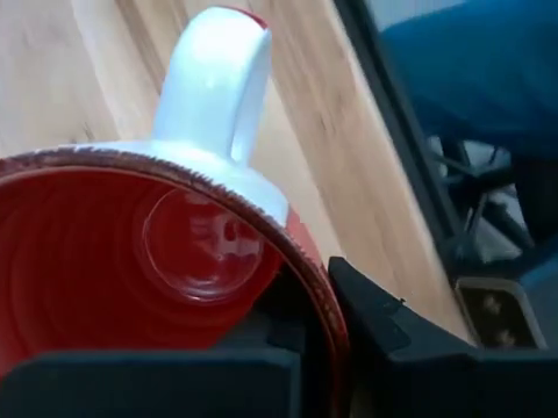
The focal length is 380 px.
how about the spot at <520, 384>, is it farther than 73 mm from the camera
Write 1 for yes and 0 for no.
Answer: 0
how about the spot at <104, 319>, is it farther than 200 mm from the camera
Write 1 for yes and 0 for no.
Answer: 0
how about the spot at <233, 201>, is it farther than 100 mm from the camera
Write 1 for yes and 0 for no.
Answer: 0
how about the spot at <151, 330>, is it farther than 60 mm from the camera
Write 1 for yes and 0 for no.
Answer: 1
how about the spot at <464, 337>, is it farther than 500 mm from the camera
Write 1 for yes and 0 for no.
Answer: 0
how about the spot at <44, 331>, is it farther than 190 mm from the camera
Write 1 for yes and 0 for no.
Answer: 0
